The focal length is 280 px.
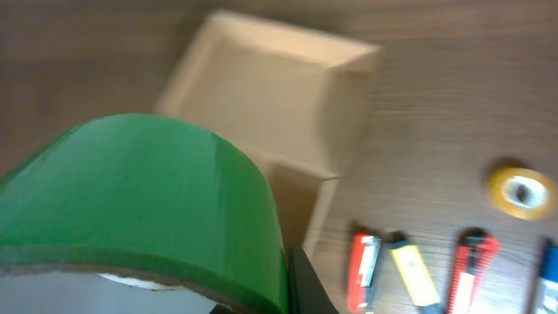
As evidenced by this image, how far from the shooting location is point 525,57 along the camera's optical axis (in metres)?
0.328

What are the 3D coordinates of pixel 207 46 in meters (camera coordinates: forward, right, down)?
(0.354, -0.086, -0.137)

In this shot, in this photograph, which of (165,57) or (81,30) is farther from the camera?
(81,30)

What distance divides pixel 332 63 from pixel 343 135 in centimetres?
9.6

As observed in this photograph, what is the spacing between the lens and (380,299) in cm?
37.3

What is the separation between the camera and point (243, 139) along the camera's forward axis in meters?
0.339

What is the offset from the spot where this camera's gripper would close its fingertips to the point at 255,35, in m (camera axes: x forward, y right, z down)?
(0.243, -0.025, -0.179)

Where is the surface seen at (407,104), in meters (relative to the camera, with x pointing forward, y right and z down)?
(0.360, 0.168, -0.066)

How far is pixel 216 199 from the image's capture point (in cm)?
7.2

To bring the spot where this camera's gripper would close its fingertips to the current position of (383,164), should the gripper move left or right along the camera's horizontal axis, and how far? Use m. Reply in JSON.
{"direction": "right", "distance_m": 0.139}

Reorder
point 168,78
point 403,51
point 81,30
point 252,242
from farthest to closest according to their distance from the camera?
1. point 81,30
2. point 168,78
3. point 403,51
4. point 252,242

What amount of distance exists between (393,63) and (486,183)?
18.7 centimetres

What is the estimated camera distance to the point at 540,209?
312 millimetres

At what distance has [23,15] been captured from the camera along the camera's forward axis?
0.514m

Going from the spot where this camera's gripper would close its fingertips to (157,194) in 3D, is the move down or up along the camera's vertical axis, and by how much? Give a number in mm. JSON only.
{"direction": "up", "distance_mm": 26}

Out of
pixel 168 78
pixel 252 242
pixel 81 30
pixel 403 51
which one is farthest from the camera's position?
pixel 81 30

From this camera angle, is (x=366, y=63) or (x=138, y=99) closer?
(x=366, y=63)

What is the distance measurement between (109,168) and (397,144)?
0.356 m

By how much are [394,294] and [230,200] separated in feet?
1.241

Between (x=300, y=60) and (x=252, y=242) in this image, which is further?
(x=300, y=60)

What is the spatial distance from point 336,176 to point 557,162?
25.0 centimetres

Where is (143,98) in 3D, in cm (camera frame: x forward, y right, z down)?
(45.5, -21.5, -9.4)

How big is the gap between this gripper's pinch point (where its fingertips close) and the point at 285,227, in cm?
31.5

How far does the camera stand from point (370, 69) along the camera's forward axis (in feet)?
1.217

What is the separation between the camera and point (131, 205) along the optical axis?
6.1 centimetres

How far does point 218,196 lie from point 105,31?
531mm

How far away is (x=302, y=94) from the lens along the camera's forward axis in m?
0.354
